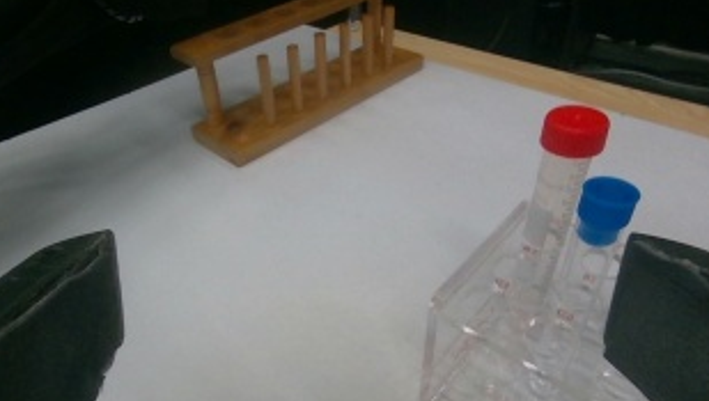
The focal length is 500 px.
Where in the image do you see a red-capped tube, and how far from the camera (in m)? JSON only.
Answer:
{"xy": [572, 138], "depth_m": 0.178}

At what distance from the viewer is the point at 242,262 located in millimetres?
309

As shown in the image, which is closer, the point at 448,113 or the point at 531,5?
the point at 448,113

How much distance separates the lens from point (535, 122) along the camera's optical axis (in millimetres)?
432

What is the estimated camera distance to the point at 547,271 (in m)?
0.20

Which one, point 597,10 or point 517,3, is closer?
point 517,3

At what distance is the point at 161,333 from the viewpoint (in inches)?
10.42

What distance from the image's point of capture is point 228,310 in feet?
0.91

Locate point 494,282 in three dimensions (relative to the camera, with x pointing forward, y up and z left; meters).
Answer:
(0.196, -0.032, -0.053)

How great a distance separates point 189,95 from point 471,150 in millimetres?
288

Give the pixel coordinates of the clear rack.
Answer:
(503, 379)

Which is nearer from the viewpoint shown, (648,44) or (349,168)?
(349,168)

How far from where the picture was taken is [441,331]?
7.82 inches

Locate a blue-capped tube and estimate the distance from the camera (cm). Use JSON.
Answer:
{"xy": [609, 209], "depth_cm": 16.3}

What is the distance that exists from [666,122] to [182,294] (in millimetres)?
434

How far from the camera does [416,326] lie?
0.27 m

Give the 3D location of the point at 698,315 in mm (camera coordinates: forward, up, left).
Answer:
(75, -17, -49)

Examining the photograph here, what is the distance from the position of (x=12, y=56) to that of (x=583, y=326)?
1.125ft

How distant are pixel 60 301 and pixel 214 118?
0.36m

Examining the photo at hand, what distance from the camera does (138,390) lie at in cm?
23.6
